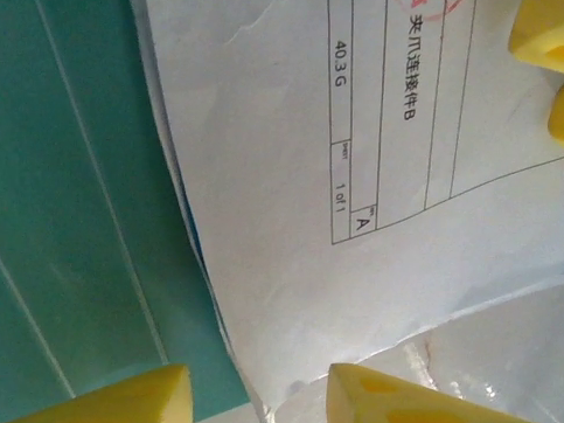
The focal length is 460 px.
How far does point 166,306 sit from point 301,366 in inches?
1.85

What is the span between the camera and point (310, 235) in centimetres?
10.4

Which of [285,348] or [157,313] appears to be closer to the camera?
[157,313]

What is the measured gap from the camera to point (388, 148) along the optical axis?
0.334 ft

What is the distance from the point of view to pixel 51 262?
7.9cm

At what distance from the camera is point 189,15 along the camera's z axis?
0.235 feet

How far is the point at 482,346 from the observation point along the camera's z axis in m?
0.160

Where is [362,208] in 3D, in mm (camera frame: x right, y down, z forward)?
(18, -1, 107)

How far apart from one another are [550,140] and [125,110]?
0.108 metres

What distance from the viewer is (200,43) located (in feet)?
0.244

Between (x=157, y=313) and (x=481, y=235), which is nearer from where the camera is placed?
(x=157, y=313)

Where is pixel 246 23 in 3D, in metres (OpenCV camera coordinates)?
(-0.006, -0.031, 0.076)

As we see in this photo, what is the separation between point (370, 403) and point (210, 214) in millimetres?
44

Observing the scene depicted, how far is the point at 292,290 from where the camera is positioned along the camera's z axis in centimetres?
10.9

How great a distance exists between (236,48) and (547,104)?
8.3cm

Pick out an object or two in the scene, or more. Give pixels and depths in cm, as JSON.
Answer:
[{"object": "sheet", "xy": [286, 170], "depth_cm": 9.3}, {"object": "bare folder", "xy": [19, 170], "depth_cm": 7.0}]

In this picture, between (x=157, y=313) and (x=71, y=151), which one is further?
(x=157, y=313)

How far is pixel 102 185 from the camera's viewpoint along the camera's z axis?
77 millimetres
